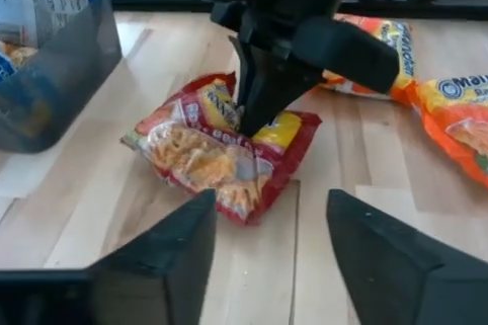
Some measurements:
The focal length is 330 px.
**Question:** Between the red-and-yellow Maruchan packet at (202,157) and the grey bin at (24,110), which sits farther from the robot's fingertips?
**Answer:** The grey bin

**Question:** which way does the orange noodle packet at (389,30) need to move to get to the grey bin at (24,110)? left or right?
**Answer:** Left

**Question:** Given the grey bin at (24,110), is the orange noodle packet at (389,30) down or up from it in the picture?
**Answer:** Up

